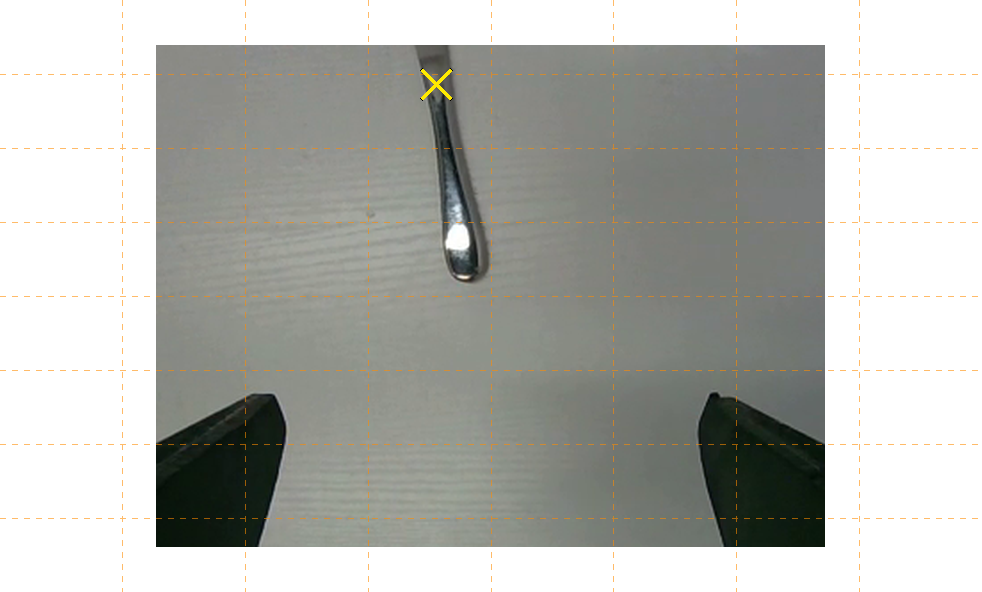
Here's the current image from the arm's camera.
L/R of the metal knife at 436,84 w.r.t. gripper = left
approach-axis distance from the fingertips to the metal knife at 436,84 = 19 cm
